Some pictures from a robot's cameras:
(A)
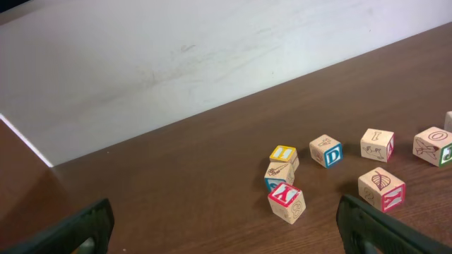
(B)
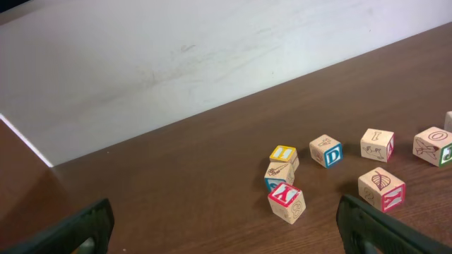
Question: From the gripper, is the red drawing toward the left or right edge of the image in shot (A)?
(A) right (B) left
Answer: (A)

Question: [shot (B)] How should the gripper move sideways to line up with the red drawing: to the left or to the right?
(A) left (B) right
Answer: (B)

